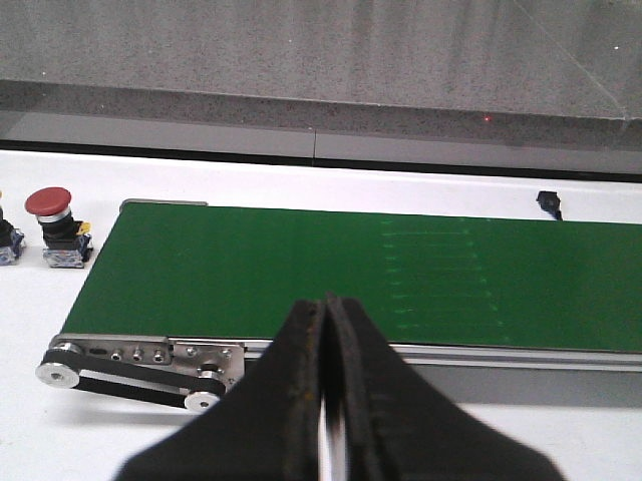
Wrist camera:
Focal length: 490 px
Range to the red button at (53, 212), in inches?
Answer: 17.3in
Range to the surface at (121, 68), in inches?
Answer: 24.4in
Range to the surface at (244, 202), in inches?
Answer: 22.9in
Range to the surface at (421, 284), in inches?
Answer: 15.8in
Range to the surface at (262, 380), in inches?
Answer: 3.1in
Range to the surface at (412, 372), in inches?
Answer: 3.2in
